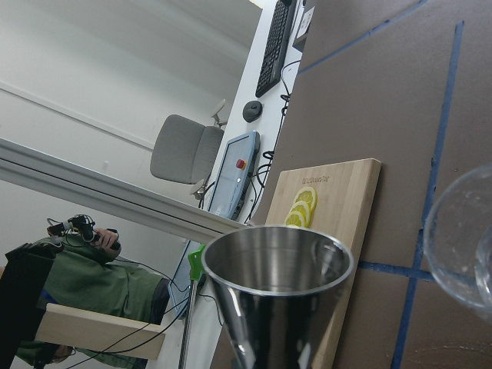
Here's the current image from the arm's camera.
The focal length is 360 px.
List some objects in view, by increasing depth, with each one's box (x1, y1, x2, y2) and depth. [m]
- wooden cutting board: [266, 158, 381, 369]; 0.509 m
- lemon slice: [284, 211, 305, 228]; 0.570 m
- lemon slice: [291, 200, 311, 228]; 0.574 m
- lemon slice: [294, 187, 317, 212]; 0.578 m
- black computer mouse: [243, 101, 262, 122]; 1.237 m
- black keyboard: [255, 0, 297, 98]; 1.251 m
- gray office chair: [150, 115, 224, 184]; 2.193 m

